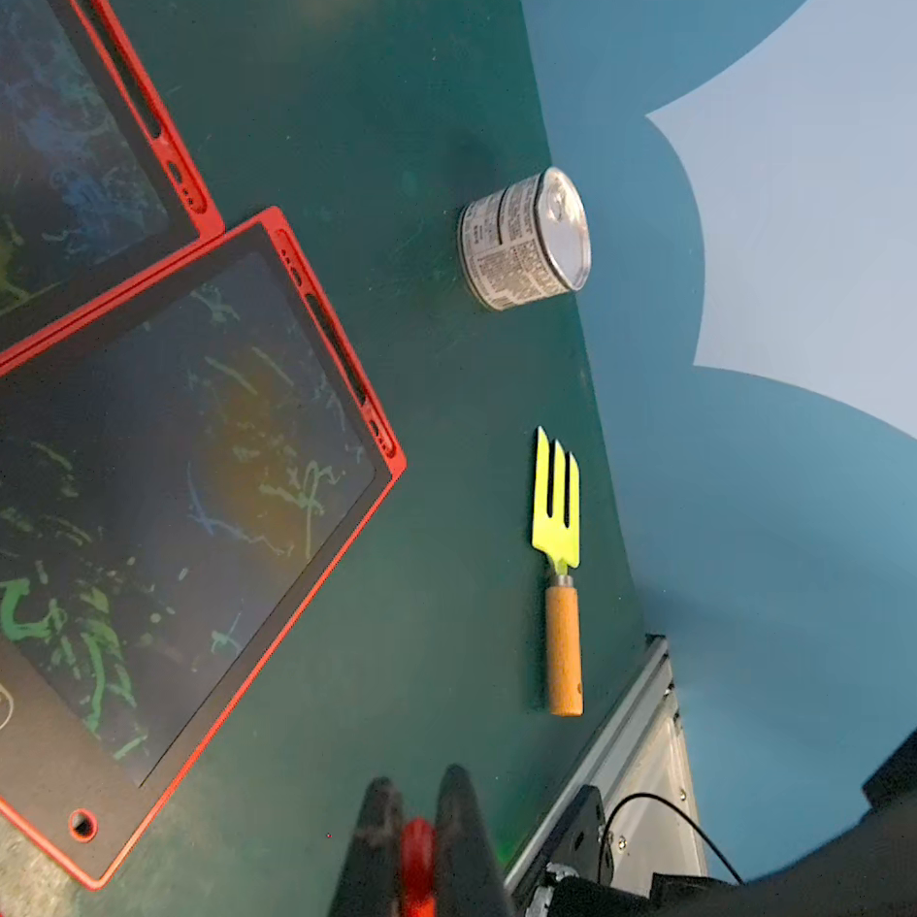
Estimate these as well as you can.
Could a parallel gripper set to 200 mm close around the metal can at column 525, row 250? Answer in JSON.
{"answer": true}
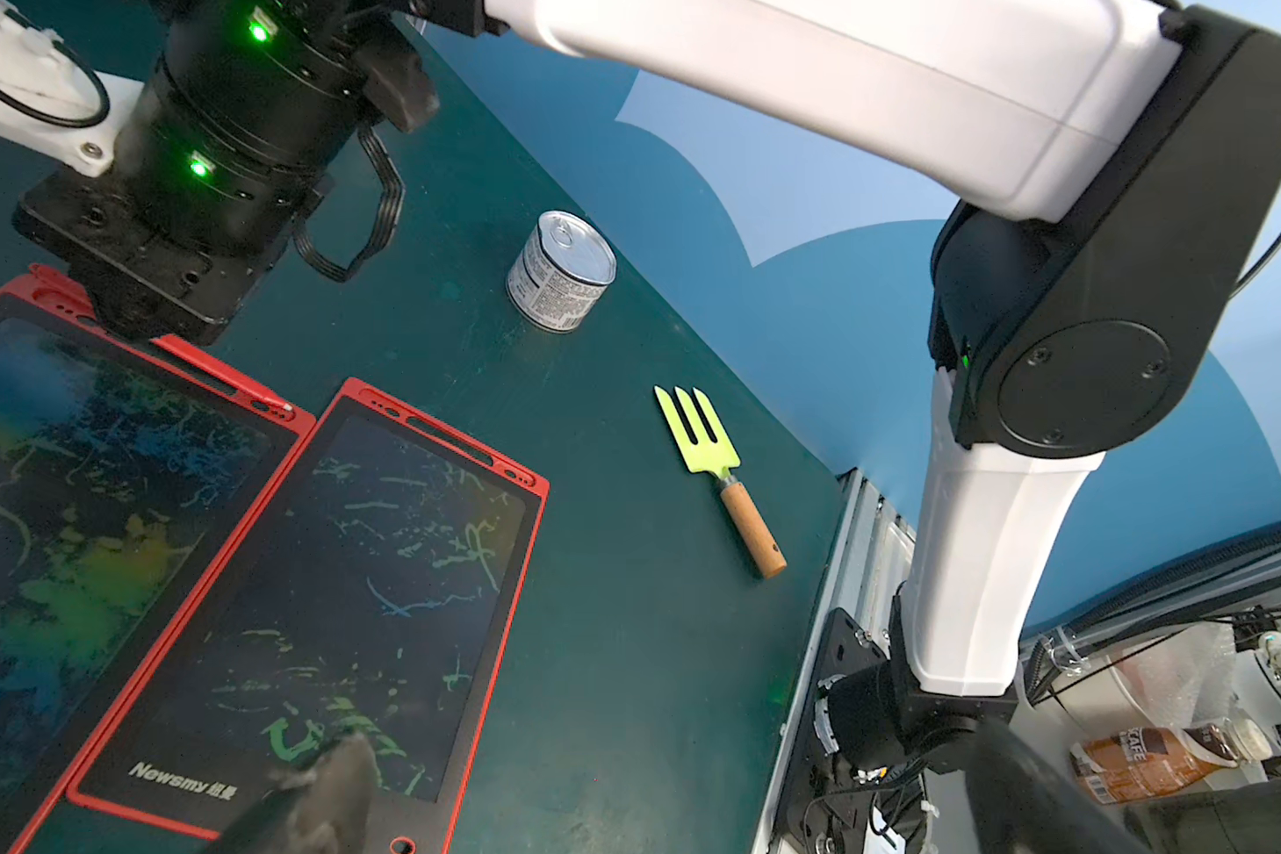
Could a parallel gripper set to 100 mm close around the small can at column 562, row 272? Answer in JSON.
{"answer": true}
